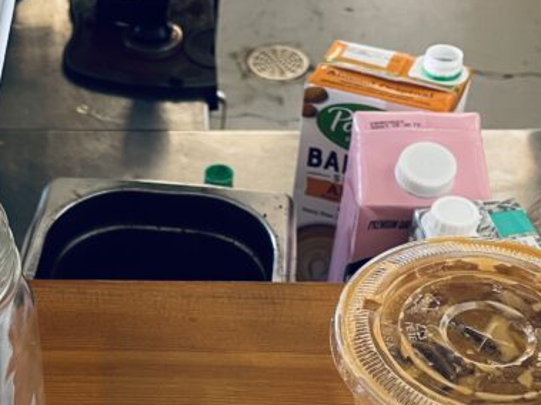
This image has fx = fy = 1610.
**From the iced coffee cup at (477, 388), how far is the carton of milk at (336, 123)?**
33.8 centimeters.

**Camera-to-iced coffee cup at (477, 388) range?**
47.7 centimeters.

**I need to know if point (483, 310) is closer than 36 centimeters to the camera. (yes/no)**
No.

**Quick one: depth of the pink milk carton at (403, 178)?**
68.0 centimeters.

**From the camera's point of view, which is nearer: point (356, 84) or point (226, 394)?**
Point (226, 394).

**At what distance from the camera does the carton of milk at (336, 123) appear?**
79.5 centimeters.

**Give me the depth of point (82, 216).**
78.6 centimeters.

